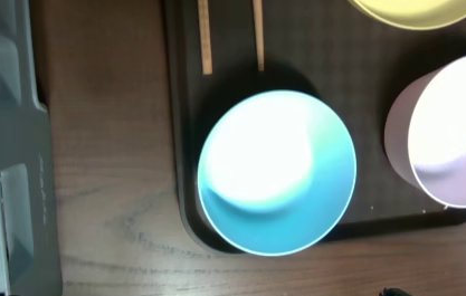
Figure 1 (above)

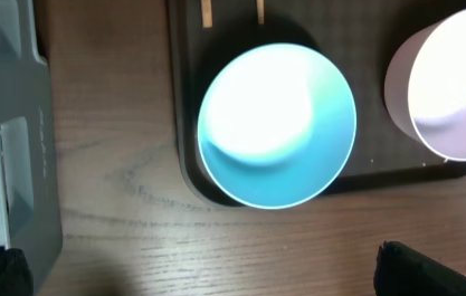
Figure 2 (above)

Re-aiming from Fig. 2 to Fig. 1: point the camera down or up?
up
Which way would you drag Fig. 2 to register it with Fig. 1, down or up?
down
